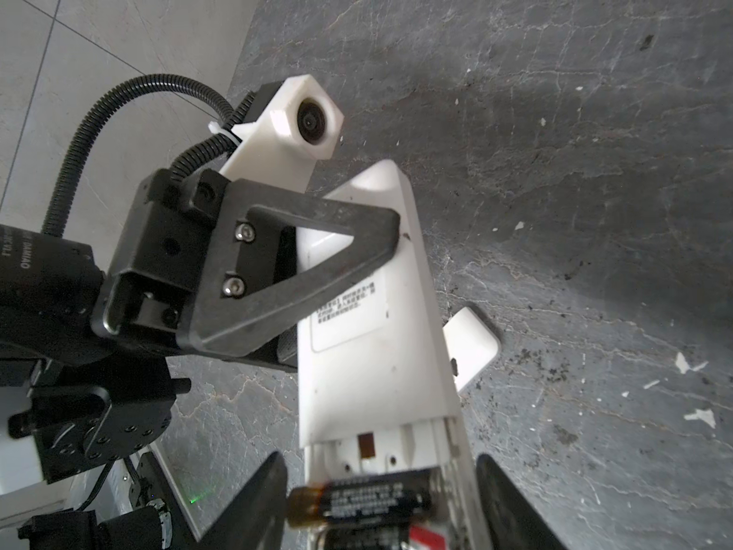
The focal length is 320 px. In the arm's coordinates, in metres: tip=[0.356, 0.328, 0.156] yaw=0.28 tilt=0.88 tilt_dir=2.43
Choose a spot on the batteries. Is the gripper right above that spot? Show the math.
Batteries: pixel (369, 505)
Going straight down, the gripper lands at: (378, 467)
Error right in the picture ≈ 0.003 m
Error up in the picture ≈ -0.006 m
Picture right, in the arm's axes = (cos(yaw), sin(yaw)) = (cos(0.28), sin(0.28)) = (0.961, 0.276)
Picture up, in the arm's axes = (-sin(yaw), cos(yaw)) = (-0.276, 0.961)
Move = error right × picture right + error up × picture up = 0.003 × (0.961, 0.276) + (-0.006) × (-0.276, 0.961) = (0.005, -0.005) m
New position = tip + move = (0.356, 0.328) + (0.005, -0.005) = (0.361, 0.323) m
Distance to move = √(0.005² + (-0.005)²) = 0.007 m
Lined up (within 0.02 m)? 0.007 < 0.02, so yes
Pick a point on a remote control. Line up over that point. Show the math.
Remote control: pixel (379, 345)
Going straight down, the gripper lands at: (378, 467)
Error right in the picture ≈ 0.003 m
Error up in the picture ≈ 0.032 m
Picture right, in the arm's axes = (cos(yaw), sin(yaw)) = (cos(0.28), sin(0.28)) = (0.961, 0.276)
Picture up, in the arm's axes = (-sin(yaw), cos(yaw)) = (-0.276, 0.961)
Move = error right × picture right + error up × picture up = 0.003 × (0.961, 0.276) + 0.032 × (-0.276, 0.961) = (-0.006, 0.032) m
New position = tip + move = (0.356, 0.328) + (-0.006, 0.032) = (0.350, 0.360) m
Distance to move = √((-0.006)² + 0.032²) = 0.033 m
Lined up to begin with (within 0.02 m)? 0.033 ≥ 0.02, so no
